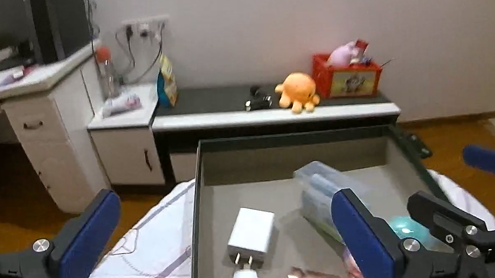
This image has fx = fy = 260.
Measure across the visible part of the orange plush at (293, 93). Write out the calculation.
True span ≈ 17.2 cm
Edges: (279, 98), (316, 88)
Span in pixels = sqrt((316 - 279)^2 + (98 - 88)^2) = 38 px
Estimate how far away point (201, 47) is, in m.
1.241
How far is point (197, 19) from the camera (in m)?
1.165
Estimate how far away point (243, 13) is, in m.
1.161
